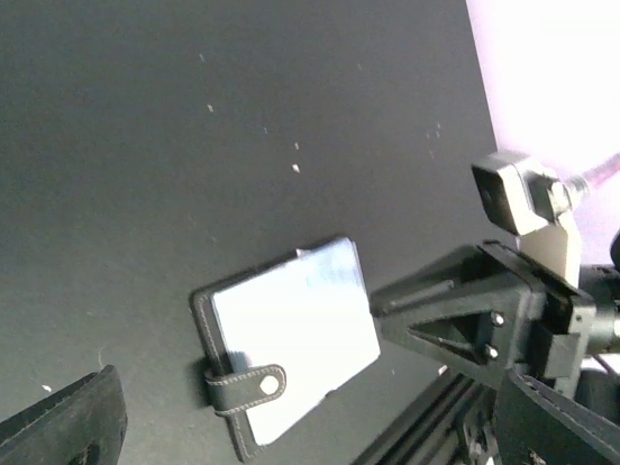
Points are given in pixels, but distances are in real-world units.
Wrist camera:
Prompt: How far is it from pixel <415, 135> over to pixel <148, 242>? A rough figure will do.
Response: 0.34 metres

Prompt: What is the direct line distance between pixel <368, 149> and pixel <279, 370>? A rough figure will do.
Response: 0.24 metres

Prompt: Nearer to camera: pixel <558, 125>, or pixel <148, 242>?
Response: pixel <148, 242>

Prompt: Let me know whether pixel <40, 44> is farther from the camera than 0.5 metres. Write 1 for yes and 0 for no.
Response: 0

